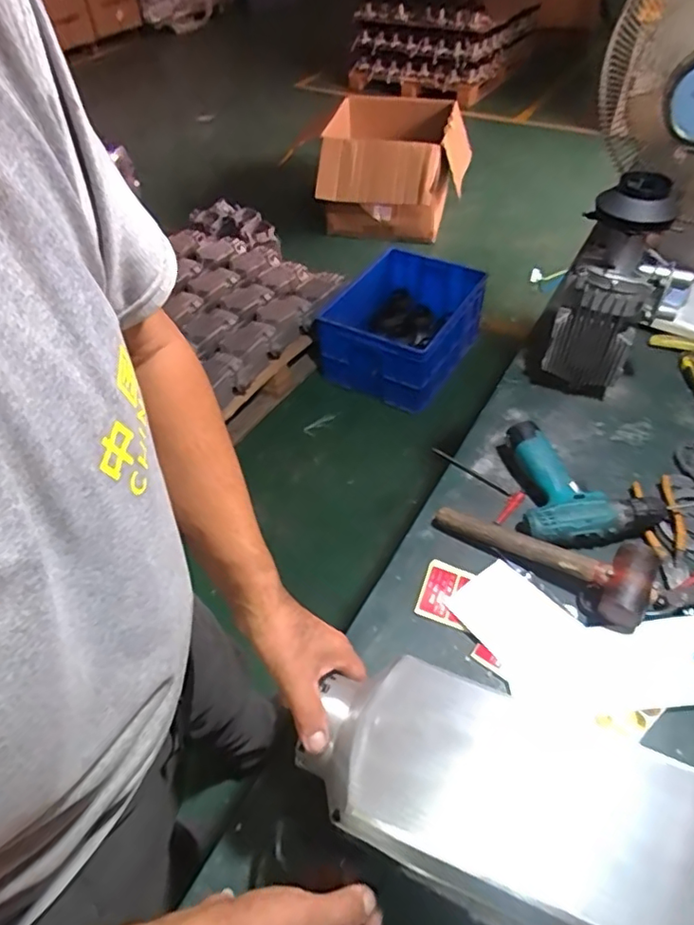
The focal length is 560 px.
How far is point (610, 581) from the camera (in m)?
0.71
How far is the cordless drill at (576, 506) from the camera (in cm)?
80.3
